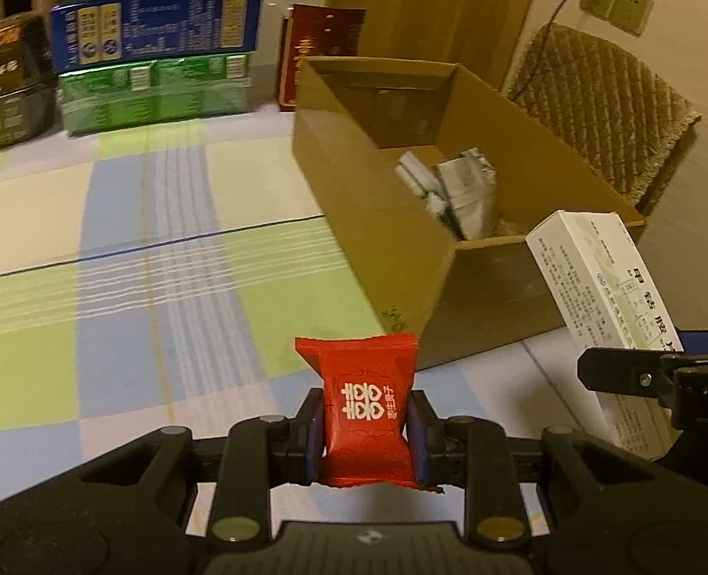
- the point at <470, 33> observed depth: 0.879 meters
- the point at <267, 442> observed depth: 0.092 meters
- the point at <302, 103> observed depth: 0.474 meters
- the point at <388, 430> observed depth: 0.138 meters
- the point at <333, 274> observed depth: 0.415 meters
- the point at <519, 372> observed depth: 0.362 meters
